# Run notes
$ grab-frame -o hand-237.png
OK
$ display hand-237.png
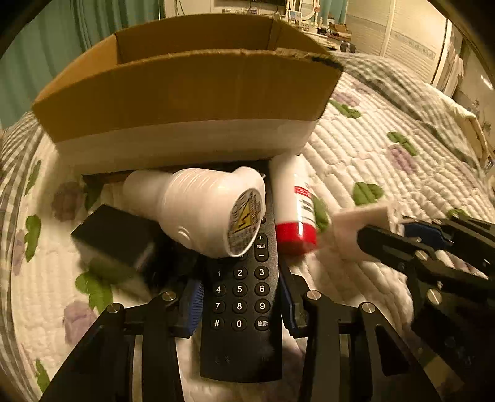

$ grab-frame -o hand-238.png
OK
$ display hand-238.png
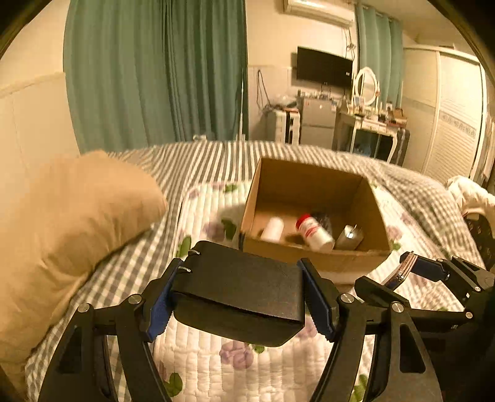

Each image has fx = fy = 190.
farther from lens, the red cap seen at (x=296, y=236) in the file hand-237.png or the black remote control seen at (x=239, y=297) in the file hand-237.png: red cap
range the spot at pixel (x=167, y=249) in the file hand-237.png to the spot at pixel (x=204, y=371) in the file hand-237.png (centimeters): 7.4
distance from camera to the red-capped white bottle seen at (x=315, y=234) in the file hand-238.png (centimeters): 29.5
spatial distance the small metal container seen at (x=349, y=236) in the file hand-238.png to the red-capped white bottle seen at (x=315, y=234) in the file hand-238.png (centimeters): 6.9
